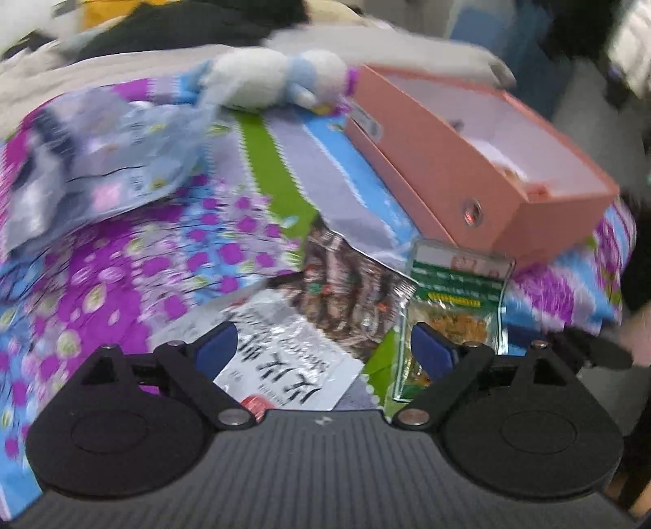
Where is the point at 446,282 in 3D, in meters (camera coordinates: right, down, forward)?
(0.108, 0.024, 0.256)

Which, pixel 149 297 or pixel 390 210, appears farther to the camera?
pixel 390 210

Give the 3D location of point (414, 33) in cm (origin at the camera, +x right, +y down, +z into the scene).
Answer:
(64.9, -161.1, 171.2)

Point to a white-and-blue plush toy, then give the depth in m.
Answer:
[276, 81], 0.395 m

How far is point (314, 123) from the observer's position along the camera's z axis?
1.470ft

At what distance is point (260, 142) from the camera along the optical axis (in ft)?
1.276

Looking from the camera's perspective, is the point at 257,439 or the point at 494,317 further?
the point at 494,317

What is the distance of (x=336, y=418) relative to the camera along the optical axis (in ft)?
0.197

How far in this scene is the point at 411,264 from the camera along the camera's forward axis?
0.261m

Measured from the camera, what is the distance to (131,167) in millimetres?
280

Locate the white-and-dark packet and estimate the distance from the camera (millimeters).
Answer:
(337, 285), 241 millimeters

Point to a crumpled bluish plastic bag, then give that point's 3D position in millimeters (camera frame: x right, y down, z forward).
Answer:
[106, 162], at (-233, -99, 252)

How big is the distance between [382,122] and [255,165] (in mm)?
167

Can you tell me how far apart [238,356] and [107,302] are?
0.122m

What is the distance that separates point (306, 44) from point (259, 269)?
2.223 ft

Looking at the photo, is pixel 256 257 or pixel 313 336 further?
pixel 256 257

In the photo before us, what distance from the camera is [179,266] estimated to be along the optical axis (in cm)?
24.1

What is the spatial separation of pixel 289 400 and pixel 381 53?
0.771 meters

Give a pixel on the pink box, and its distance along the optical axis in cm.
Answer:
(447, 162), 26.3 cm

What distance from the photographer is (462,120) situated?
491mm

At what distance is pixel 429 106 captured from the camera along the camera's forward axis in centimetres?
44.9
